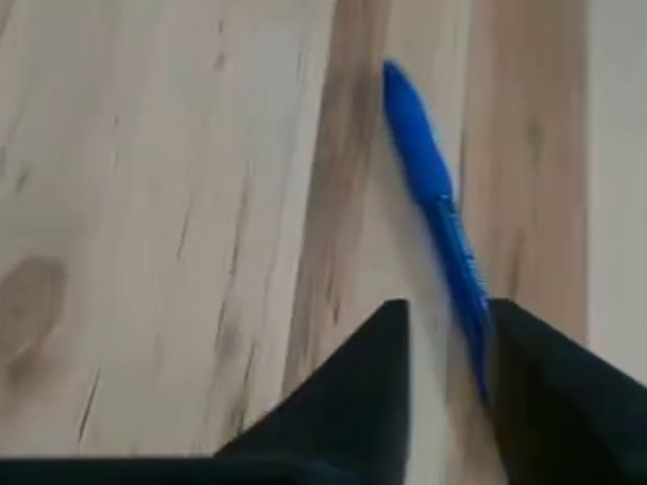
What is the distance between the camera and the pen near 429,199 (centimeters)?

That's 17.9 cm.

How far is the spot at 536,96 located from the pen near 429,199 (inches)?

Roughly 2.2 in in a straight line.

